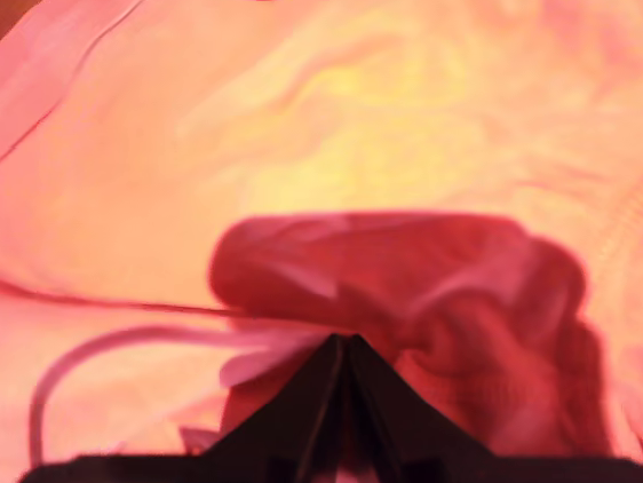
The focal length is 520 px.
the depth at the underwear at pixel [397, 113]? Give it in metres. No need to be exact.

0.15

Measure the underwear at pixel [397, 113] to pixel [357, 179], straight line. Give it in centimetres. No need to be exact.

2

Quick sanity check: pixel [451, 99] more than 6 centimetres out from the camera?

Yes

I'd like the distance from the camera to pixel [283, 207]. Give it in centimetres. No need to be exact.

15

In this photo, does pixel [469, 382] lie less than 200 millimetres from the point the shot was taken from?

Yes

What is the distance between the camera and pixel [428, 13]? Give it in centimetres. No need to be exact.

15

